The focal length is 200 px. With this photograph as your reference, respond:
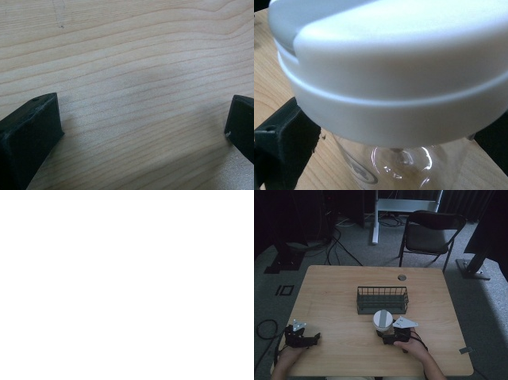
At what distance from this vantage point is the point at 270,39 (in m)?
0.305

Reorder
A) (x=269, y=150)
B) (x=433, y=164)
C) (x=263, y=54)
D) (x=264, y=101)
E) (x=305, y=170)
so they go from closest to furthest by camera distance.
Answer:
1. (x=269, y=150)
2. (x=433, y=164)
3. (x=305, y=170)
4. (x=264, y=101)
5. (x=263, y=54)

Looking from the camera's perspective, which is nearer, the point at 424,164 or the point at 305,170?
the point at 424,164

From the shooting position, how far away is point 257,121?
0.182 m

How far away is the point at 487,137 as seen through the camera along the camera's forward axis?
0.086 meters

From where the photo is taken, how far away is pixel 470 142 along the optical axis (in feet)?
0.463

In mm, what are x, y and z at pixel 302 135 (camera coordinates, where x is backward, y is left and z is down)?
(-77, 31, 16)

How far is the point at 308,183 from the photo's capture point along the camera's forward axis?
136 mm

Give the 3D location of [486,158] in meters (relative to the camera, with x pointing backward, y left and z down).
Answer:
(-0.138, -0.072, 0.044)

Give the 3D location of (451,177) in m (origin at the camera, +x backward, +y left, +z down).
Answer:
(-0.128, -0.045, 0.053)

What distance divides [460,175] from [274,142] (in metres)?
0.116

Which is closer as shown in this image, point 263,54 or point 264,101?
point 264,101

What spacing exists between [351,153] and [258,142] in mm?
80

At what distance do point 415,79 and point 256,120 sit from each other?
0.621 feet

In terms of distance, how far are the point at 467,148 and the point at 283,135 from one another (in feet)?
0.391

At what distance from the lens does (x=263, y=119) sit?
184 millimetres

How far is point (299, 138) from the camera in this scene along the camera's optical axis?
2.95 inches

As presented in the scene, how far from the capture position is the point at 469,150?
0.453 ft

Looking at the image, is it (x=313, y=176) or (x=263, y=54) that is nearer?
(x=313, y=176)

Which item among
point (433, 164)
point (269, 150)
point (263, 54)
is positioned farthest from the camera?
point (263, 54)

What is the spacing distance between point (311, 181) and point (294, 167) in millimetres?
74

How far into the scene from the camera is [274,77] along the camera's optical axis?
232mm
